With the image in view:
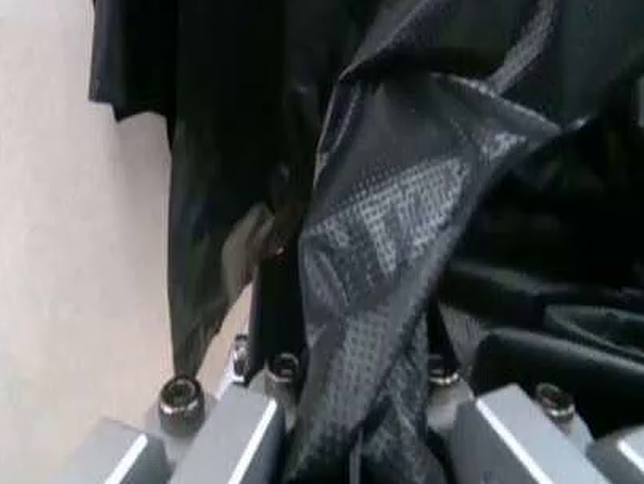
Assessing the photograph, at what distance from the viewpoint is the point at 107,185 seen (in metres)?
0.321

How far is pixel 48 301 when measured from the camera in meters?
0.335

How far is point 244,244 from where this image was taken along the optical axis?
0.328 meters

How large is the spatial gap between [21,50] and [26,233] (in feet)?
0.288

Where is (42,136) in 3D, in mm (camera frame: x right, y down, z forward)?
(-166, -47, 291)

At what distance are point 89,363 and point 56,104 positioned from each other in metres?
0.152

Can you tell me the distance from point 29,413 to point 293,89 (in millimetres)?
262

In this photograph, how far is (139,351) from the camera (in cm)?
38.3

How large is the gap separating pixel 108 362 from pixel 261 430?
0.333m

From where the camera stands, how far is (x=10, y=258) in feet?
1.023

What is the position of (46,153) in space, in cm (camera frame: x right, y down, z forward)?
(-16.6, -4.0, 29.6)

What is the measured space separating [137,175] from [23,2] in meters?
0.100

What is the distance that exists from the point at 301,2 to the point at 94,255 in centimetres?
18.4

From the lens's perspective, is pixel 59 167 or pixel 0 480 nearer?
pixel 59 167

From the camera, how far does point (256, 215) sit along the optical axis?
0.335 m

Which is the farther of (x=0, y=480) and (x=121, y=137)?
(x=0, y=480)

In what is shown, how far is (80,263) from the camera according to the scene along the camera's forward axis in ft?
1.093

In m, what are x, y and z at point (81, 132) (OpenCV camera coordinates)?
(-0.146, -0.049, 0.300)

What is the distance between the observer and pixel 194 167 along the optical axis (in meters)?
0.250

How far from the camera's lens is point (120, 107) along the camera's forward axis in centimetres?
27.1
